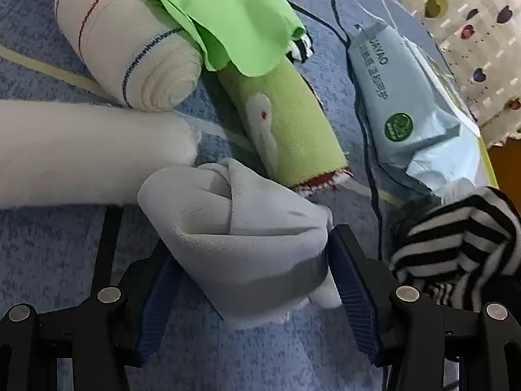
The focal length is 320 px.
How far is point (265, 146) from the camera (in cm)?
13.4
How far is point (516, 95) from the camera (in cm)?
76.4
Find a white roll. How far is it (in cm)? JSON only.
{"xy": [59, 155], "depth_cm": 9.2}
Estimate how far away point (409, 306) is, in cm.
6.8
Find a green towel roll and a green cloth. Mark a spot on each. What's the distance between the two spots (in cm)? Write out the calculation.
Green towel roll: at (288, 123), depth ≈ 12.9 cm
Green cloth: at (221, 9), depth ≈ 13.0 cm
Difference in the image plane ≈ 5.8 cm
Depth difference = 13.0 - 12.9 = 0.1 cm
Total distance = √(difference in the image plane² + depth difference²) = √(5.8² + 0.1²) = 5.8 cm
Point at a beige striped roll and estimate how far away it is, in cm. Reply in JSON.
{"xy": [126, 50], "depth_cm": 10.7}
